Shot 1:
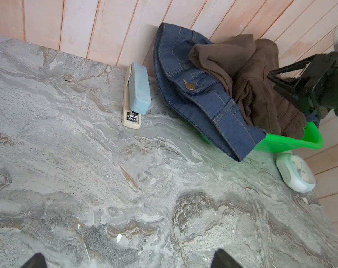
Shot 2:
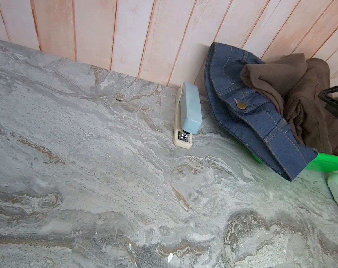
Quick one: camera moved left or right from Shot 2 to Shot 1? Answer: right
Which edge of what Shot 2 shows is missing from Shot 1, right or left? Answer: left
